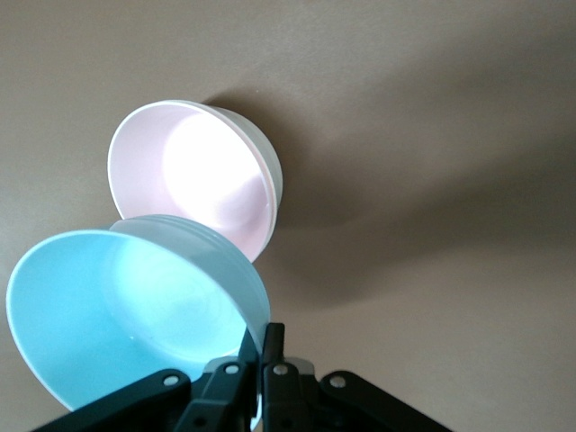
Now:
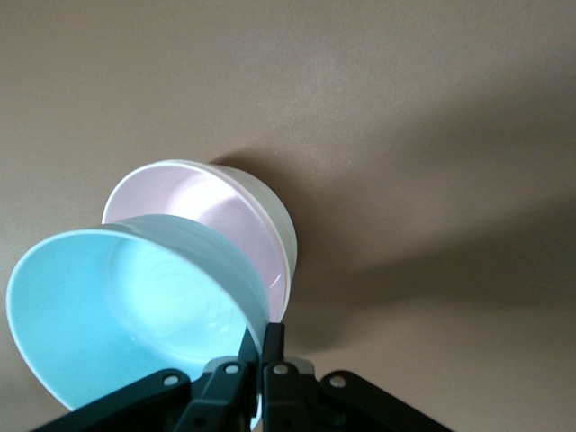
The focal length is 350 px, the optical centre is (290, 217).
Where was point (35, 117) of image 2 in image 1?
[28, 74]
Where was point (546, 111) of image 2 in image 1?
[489, 33]
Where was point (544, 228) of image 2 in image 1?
[490, 139]
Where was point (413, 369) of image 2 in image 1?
[388, 275]
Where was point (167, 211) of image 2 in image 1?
[164, 153]
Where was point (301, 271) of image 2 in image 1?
[287, 198]
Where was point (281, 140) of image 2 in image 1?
[260, 79]
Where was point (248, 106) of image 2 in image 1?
[229, 49]
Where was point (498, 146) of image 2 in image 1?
[449, 68]
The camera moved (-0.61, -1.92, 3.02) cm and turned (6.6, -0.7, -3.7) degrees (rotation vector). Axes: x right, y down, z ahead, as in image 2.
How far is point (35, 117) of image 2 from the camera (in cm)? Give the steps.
In image 1: (28, 74)
Lens distortion: small
With the camera's turn undone = (28, 74) rotated by (-6.6, 0.7, 3.7) degrees = (53, 105)
Disparity in x = 53 - 35 = 18 px
Pixels from centre = 53 - 290 = -237 px
Depth = (focal length * move right - pixels from centre * move ahead) / disparity = (350 * (-0.61) - (-237) * 3.02) / 18 = (-213.5 - (-715.74)) / 18 = 502.24 / 18 = 27.9 cm
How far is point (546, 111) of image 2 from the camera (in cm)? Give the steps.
In image 1: (489, 33)
Lens distortion: small
With the camera's turn undone = (489, 33) rotated by (-6.6, 0.7, 3.7) degrees = (494, 93)
Disparity in x = 494 - 546 = -52 px
Pixels from centre = 494 - 290 = 204 px
Depth = (focal length * move right - pixels from centre * move ahead) / disparity = (350 * (-0.61) - 204 * 3.02) / (-52) = (-213.5 - 616.08) / (-52) = -829.58 / (-52) = 16.0 cm
